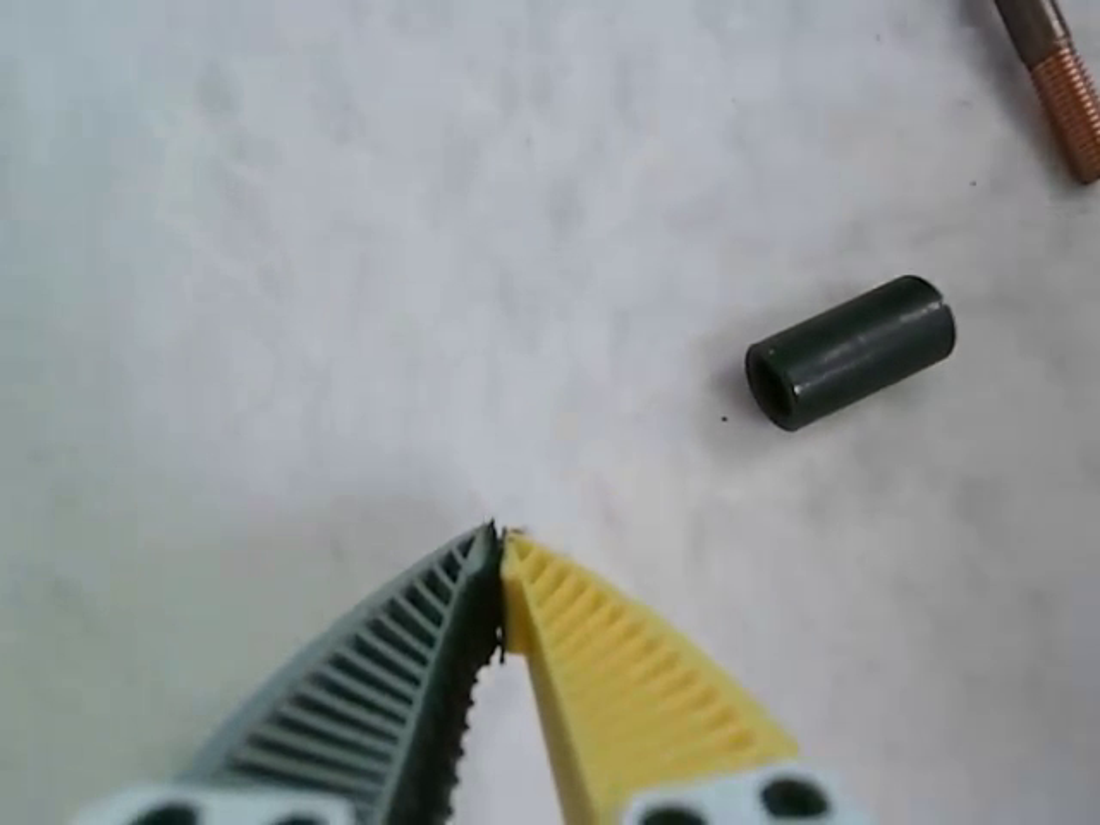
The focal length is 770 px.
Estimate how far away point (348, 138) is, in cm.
16.2
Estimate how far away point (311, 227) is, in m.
0.158
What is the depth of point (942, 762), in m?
0.143
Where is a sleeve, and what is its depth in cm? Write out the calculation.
Location: (853, 354)
Opposite edges: (753, 397), (947, 305)
Size in the image = √((947 - 753)² + (397 - 305)²) = 215 px
True size ≈ 3.9 cm
Depth = focal length × true size / size in the image = 770 × 3.9 / 215 = 14.0 cm
